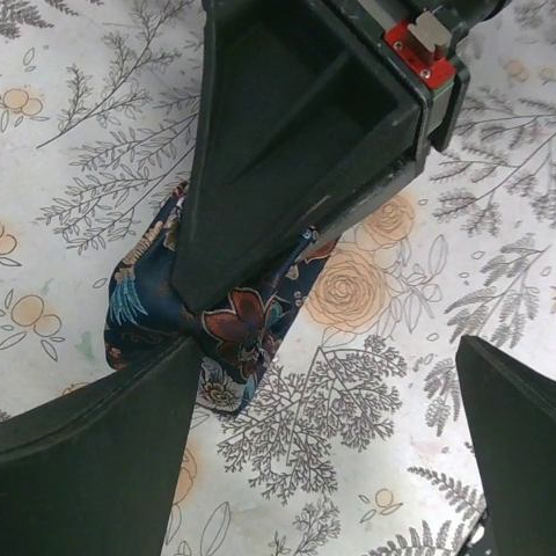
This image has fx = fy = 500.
<question>How far ahead of the fingertips is the flower-printed table cover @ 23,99, measured along the gripper's pointing direction?</question>
<answer>Measured along the approach axis, the fingertips are short of the flower-printed table cover by 11.8 cm.</answer>
<question>how far from the fabric @ 239,330 are the gripper tips right now</question>
<answer>Distance from the claw tips to the fabric @ 239,330 is estimated at 2.8 cm.</answer>
<question>How far do the fingertips need to slide left or right to match up with the flower-printed table cover?</question>
<answer>Seen from the wrist camera, the flower-printed table cover is offset from the fingertips by 13.5 cm to the left.</answer>
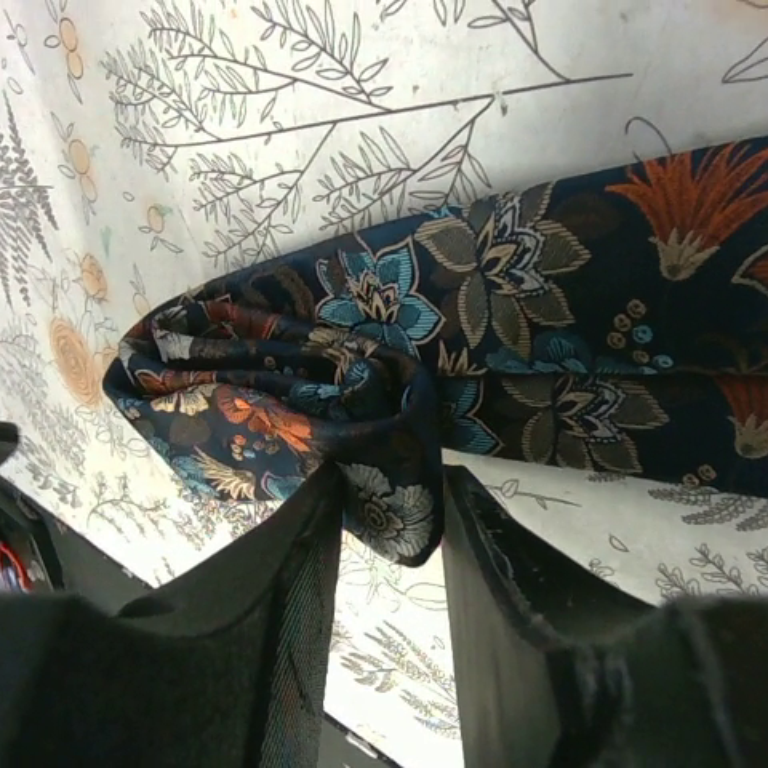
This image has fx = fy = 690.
<question>How far ahead of the fingertips is the flower-printed table cover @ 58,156, measured along the gripper's pointing direction?</question>
<answer>Measured along the approach axis, the fingertips are short of the flower-printed table cover by 12.9 cm.</answer>
<question>how far from the fabric @ 477,328 are the gripper tips right now</question>
<answer>Distance from the claw tips to the fabric @ 477,328 is estimated at 4.2 cm.</answer>
<question>How far do the fingertips need to slide left or right to match up with the flower-printed table cover?</question>
<answer>Seen from the wrist camera, the flower-printed table cover is offset from the fingertips by 11.4 cm to the left.</answer>
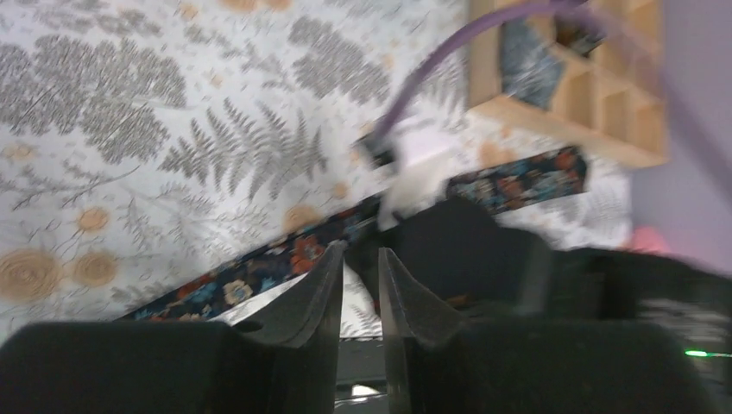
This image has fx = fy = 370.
<question>How far ahead of the fingertips is the flower-printed table cover @ 189,108, measured along the gripper's pointing direction?</question>
<answer>Measured along the approach axis, the fingertips are short of the flower-printed table cover @ 189,108 by 20.4 cm.</answer>
<question>How far do the fingertips need to slide left or right to match up with the flower-printed table cover @ 189,108?</question>
<answer>Seen from the wrist camera, the flower-printed table cover @ 189,108 is offset from the fingertips by 16.0 cm to the left.</answer>
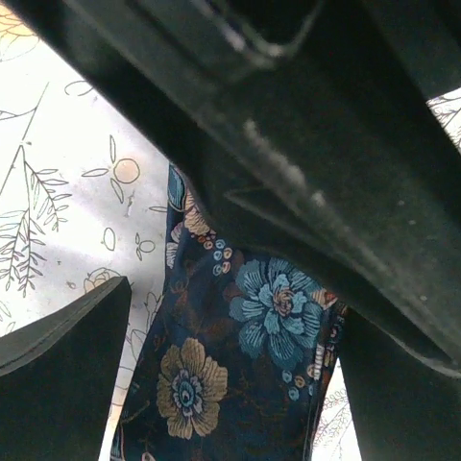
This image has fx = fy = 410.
<question>How far do the fingertips need to slide left or right to match up with the dark blue floral cloth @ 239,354?</question>
<answer>Seen from the wrist camera, the dark blue floral cloth is offset from the fingertips by 0.3 cm to the right.</answer>
